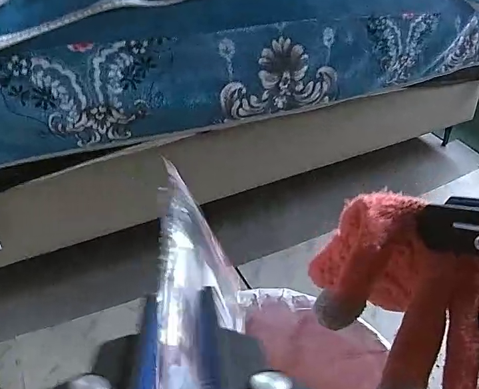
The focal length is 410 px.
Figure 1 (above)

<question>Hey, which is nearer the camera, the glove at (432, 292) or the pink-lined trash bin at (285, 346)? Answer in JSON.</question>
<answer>{"estimate": "glove"}</answer>
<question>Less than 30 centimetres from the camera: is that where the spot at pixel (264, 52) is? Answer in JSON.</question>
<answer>{"estimate": false}</answer>
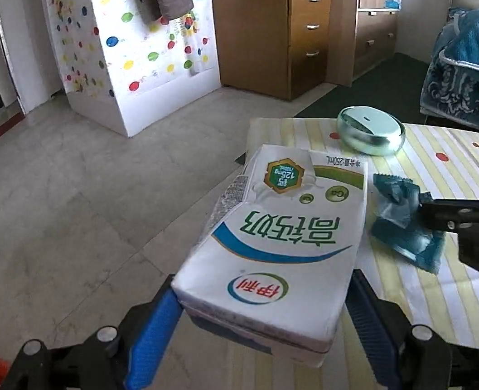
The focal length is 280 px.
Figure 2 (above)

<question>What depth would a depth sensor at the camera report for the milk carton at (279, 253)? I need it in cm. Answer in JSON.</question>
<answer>{"estimate_cm": 10.7}</answer>
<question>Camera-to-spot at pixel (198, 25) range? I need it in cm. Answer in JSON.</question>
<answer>{"estimate_cm": 115.8}</answer>
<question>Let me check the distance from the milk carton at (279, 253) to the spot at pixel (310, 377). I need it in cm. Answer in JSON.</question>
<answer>{"estimate_cm": 6.7}</answer>
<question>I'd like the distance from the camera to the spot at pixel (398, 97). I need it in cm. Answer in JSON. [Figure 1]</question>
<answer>{"estimate_cm": 86.4}</answer>
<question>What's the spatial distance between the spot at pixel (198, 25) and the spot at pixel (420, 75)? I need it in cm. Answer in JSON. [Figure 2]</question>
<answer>{"estimate_cm": 151.1}</answer>
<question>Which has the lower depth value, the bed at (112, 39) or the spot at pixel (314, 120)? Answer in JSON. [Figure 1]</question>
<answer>{"estimate": "bed at (112, 39)"}</answer>
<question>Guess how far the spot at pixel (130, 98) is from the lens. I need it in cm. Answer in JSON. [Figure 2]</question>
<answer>{"estimate_cm": 109.0}</answer>
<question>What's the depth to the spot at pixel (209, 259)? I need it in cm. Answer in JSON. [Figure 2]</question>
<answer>{"estimate_cm": 10.7}</answer>
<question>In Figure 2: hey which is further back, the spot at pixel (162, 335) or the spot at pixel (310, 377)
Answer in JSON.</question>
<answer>{"estimate": "spot at pixel (310, 377)"}</answer>
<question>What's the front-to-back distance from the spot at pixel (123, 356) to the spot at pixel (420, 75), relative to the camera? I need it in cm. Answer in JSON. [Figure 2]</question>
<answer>{"estimate_cm": 147.4}</answer>
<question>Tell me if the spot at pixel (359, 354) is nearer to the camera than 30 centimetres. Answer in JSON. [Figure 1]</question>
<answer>{"estimate": false}</answer>
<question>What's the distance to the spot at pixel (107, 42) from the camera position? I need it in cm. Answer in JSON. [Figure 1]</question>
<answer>{"estimate_cm": 45.8}</answer>
